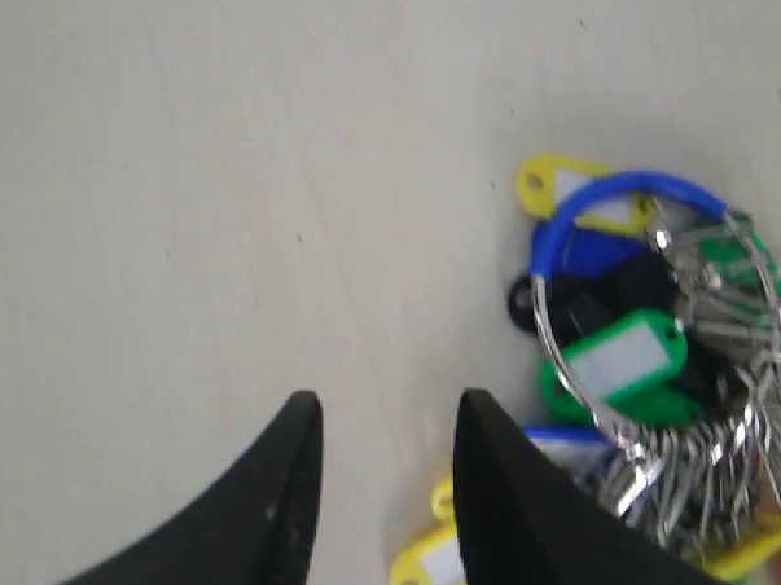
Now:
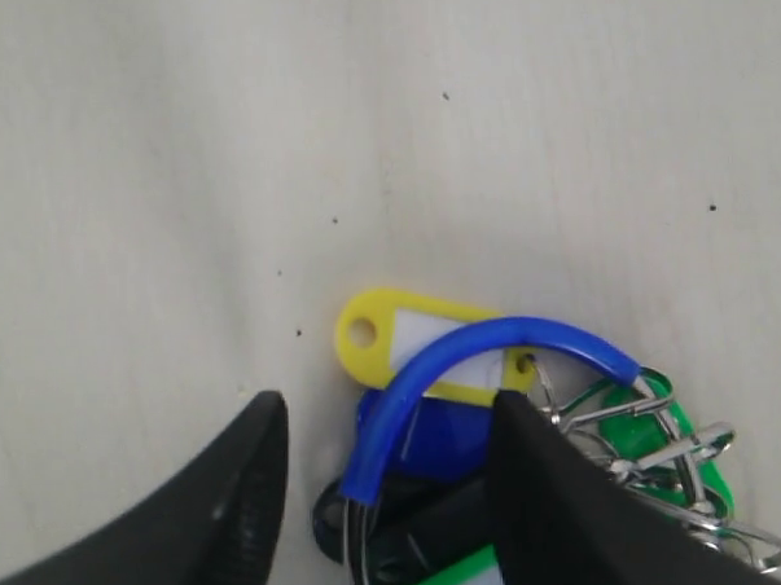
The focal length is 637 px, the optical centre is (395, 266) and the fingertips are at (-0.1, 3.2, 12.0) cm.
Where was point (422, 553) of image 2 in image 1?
[578, 323]
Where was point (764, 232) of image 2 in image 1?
out of view
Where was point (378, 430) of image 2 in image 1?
[545, 249]
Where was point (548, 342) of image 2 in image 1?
[659, 190]
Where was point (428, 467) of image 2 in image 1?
[580, 268]
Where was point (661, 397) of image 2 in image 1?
[743, 228]
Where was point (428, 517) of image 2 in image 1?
[582, 300]
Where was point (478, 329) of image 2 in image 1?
[610, 181]
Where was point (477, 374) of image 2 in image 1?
[611, 209]
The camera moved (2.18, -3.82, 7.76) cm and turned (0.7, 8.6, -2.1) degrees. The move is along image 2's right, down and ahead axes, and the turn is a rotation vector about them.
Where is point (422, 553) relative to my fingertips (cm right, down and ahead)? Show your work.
In image 1: (578, 323)
Lens distortion: small
Without the rotation = (578, 323) rotated by (-0.7, -8.6, 2.1) degrees = (476, 334)
Parallax in y = 334 - 553 = -219 px
Pixels from centre = 334 - 266 = 68 px
Depth = (focal length × move down - pixels from centre × move ahead) / parallax = (637 × (-3.82) - 68 × 7.76) / (-219) = (-2433.34 - 527.68) / (-219) = -2961.02 / (-219) = 13.5 cm
Right of the camera = (x - centre x) × depth / focal length = (422 - 395) × 13.5 / 637 = 0.6 cm
Down from the camera = (y - centre y) × depth / focal length = (553 - 266) × 13.5 / 637 = 6.1 cm
From the fingertips = (right, down, depth) - fingertips = (0.6, 6.1, 13.5) - (-0.1, 3.2, 12.0) = (0.7, 2.9, 1.5) cm
Between the fingers? no
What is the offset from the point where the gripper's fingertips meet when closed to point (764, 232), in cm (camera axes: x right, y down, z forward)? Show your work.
In image 1: out of view, so can't triangulate
Depth by eye ≈ 17.5 cm
Right of the camera = (x - centre x) × depth / focal length = (764 - 395) × 17.5 / 637 = 10.1 cm
Down from the camera = (y - centre y) × depth / focal length = (232 - 266) × 17.5 / 637 = -0.9 cm
From the fingertips = (right, down, depth) - fingertips = (10.1, -0.9, 17.5) - (-0.1, 3.2, 12.0) = (10.2, -4.1, 5.5) cm
Between the fingers? no
